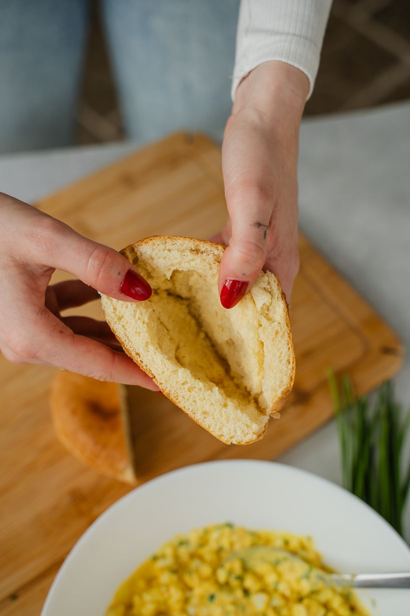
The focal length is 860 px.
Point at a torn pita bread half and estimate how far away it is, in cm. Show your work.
Location: (93, 423)
Edge pixels: (61, 371), (130, 483)
Span in the image = √((130 - 61)² + (483 - 371)²) = 132 px
True span ≈ 8.5 cm
Depth = focal length × true span / span in the image = 860 × 8.5 / 132 = 55.4 cm
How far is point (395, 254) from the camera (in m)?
0.686
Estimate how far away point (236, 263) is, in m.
0.428
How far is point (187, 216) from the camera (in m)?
0.683
